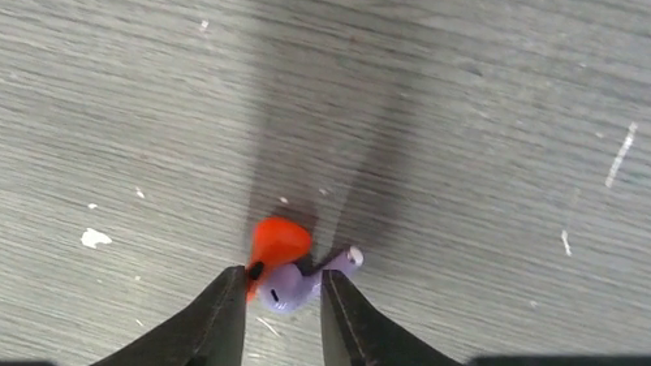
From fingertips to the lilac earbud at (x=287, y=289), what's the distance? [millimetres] 6 millimetres
